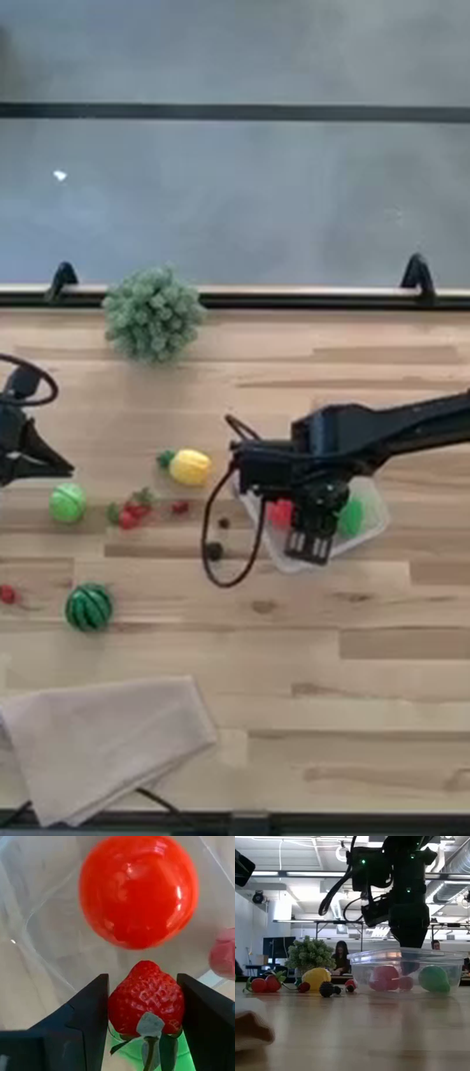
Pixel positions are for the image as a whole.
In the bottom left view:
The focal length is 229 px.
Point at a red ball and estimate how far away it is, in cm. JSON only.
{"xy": [138, 888], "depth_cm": 8.8}
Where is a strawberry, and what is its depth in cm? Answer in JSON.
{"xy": [146, 996], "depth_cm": 8.6}
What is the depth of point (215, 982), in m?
0.15
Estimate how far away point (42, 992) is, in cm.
14.7
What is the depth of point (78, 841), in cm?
11.9
